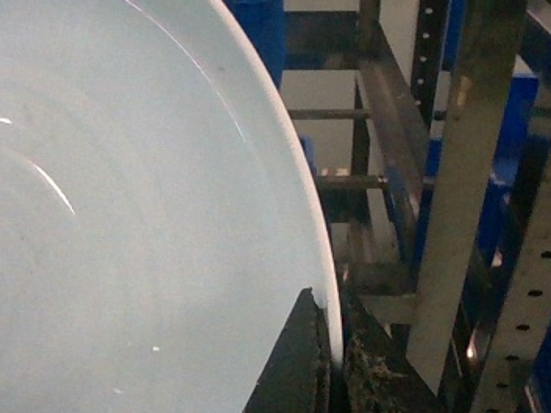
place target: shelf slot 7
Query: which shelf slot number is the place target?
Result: The place target is shelf slot 7.
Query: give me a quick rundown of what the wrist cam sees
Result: A large, pale, glossy round dish fills the left side, with dark gripper fingers at its edge near the bottom. Behind it on the right are metal rack uprights and bars, some with rows of holes. There are also blue objects in and around the rack.
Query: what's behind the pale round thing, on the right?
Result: a metal rack with blue objects
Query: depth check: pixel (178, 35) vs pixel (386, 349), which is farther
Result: Pixel (178, 35).
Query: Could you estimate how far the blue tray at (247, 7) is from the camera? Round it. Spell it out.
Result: Eighty centimetres.
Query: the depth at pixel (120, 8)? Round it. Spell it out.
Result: Eleven centimetres.
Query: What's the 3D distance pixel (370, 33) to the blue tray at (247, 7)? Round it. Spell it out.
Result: Forty-one centimetres.
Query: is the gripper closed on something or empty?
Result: closed on a rim
